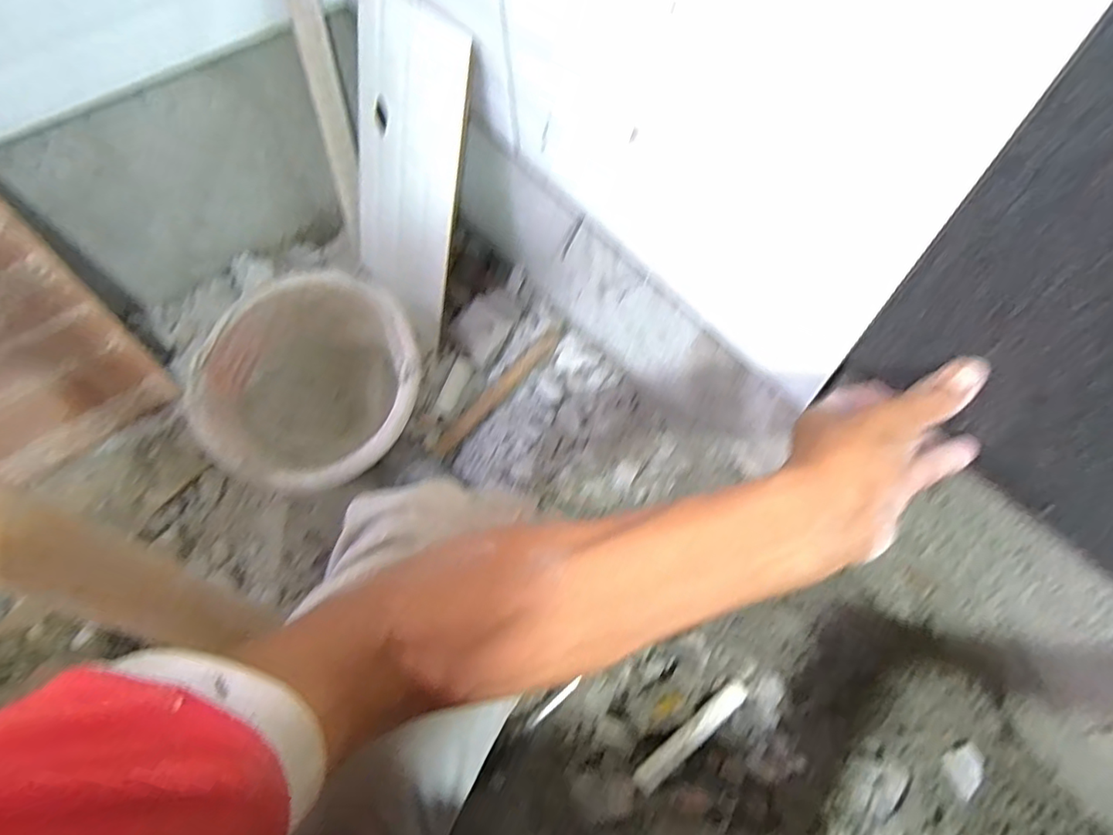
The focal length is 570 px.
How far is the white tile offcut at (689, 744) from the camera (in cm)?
57.8
